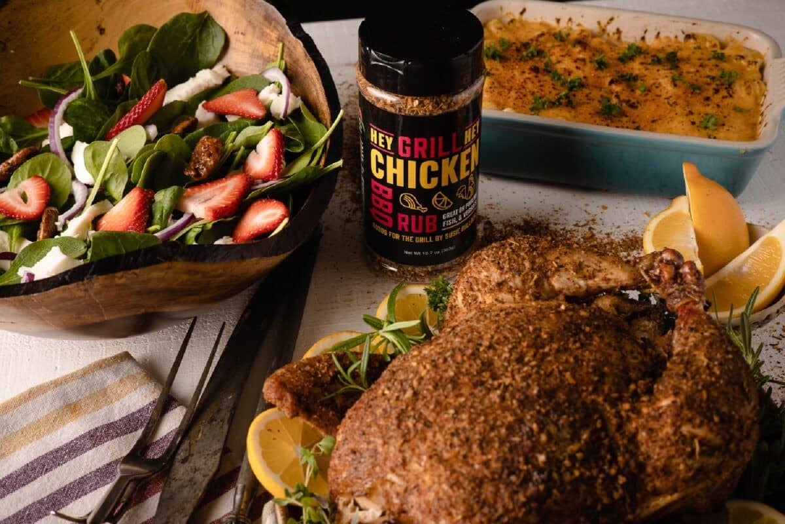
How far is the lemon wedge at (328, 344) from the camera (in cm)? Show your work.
Edges: (302, 358), (357, 331)
Real span: about 3.4 cm
Span in the image = sqrt((357 - 302)^2 + (358 - 331)^2) = 61 px
Focal length: about 1410 px
Depth = focal length * real span / span in the image = 1410 * 3.4 / 61 = 78.6 cm
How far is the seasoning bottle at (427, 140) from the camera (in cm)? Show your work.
Edges: (419, 8), (419, 274)
Real span: about 15.7 cm
Span in the image = 274 - 8 = 266 px
Depth = focal length * real span / span in the image = 1410 * 15.7 / 266 = 83.2 cm
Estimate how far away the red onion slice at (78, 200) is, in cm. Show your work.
Edges: (78, 180), (61, 223)
Real span: about 2.8 cm
Span in the image = sqrt((78 - 61)^2 + (223 - 180)^2) = 46 px
Depth = focal length * real span / span in the image = 1410 * 2.8 / 46 = 85.8 cm
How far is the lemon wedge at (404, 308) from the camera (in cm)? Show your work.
Edges: (375, 310), (438, 322)
Real span: about 3.7 cm
Span in the image = sqrt((438 - 375)^2 + (322 - 310)^2) = 64 px
Depth = focal length * real span / span in the image = 1410 * 3.7 / 64 = 81.5 cm
